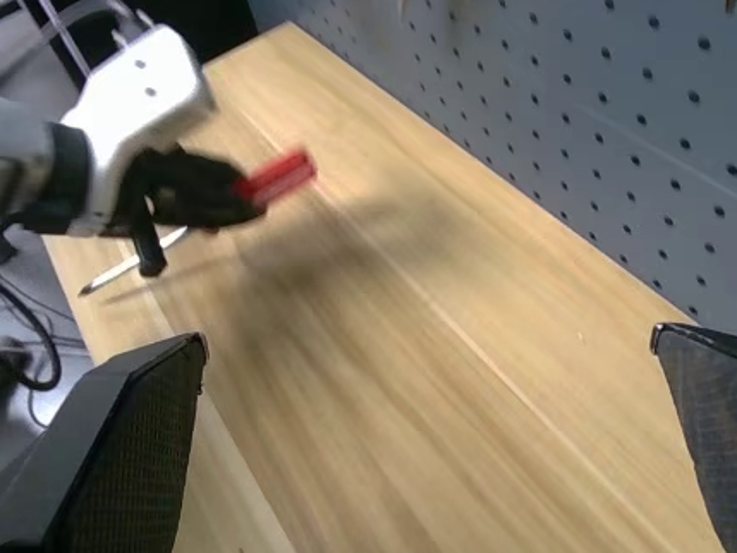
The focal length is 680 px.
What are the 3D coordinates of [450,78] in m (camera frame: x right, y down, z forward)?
(0.051, -0.122, 0.422)

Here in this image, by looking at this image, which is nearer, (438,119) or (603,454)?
(603,454)

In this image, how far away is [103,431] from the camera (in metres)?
0.072

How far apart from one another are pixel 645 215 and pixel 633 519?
0.466ft

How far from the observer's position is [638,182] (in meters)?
0.320

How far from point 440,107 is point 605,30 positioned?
0.181 meters

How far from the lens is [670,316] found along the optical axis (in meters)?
0.350

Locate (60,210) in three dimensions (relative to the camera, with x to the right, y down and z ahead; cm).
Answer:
(-15.4, -3.3, 33.7)

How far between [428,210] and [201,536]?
0.770 feet

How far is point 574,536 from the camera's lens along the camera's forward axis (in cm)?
29.7

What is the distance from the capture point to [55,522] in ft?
0.200

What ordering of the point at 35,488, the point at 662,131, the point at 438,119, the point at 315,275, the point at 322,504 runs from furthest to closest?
the point at 438,119
the point at 315,275
the point at 322,504
the point at 662,131
the point at 35,488

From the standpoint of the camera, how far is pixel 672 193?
0.304m

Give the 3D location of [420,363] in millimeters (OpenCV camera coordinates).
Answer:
(28, 47, 366)

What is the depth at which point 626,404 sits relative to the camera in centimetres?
32.9

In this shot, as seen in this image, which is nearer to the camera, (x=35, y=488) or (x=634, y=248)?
(x=35, y=488)

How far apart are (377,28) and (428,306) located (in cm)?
21.1

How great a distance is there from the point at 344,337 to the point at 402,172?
0.136 metres

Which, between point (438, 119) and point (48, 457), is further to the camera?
point (438, 119)

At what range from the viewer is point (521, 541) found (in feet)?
0.984

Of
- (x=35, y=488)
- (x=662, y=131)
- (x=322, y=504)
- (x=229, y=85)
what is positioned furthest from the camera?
(x=229, y=85)

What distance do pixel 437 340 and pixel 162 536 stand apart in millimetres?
296

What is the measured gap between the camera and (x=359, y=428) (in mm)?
348
